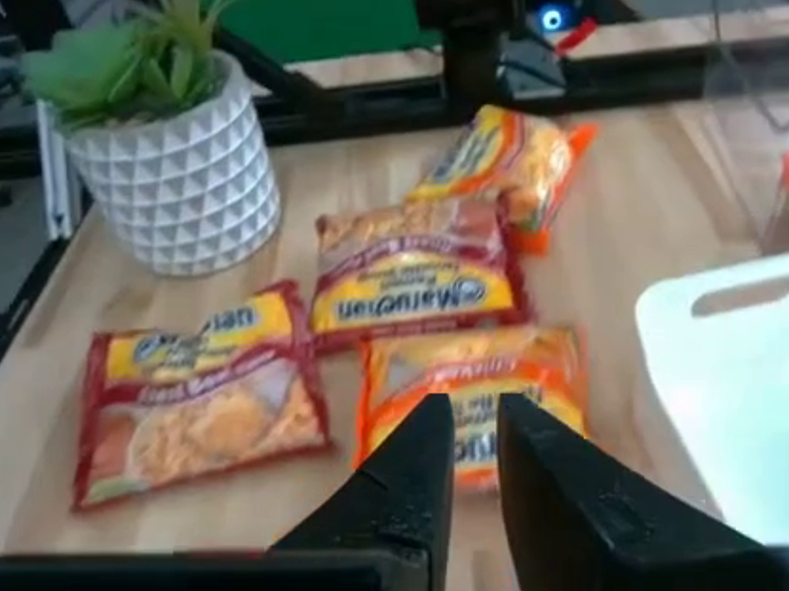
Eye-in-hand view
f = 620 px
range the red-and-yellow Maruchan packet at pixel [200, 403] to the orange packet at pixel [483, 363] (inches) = 6.2
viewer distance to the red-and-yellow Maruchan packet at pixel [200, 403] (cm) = 34.1
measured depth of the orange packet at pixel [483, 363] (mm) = 337
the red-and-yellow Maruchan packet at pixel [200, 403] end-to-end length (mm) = 136
